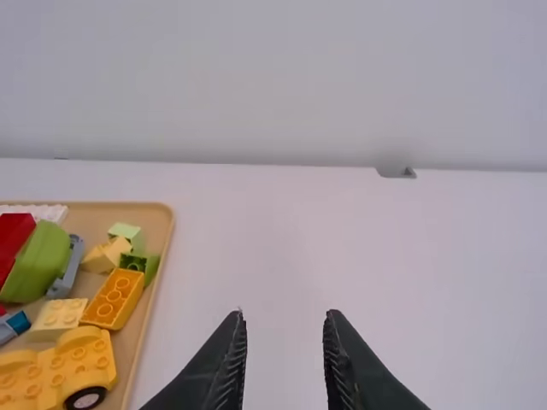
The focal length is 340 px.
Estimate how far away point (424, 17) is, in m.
0.468
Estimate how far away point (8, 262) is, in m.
0.345
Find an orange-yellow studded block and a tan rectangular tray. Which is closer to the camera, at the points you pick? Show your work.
Orange-yellow studded block: at (114, 300), depth ≈ 32.7 cm
Tan rectangular tray: at (162, 224), depth ≈ 43.6 cm
Comparison: 32.7 < 43.6
Closer to the camera: orange-yellow studded block
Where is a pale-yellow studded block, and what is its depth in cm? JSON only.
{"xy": [58, 314], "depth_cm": 30.3}
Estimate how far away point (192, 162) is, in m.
0.594
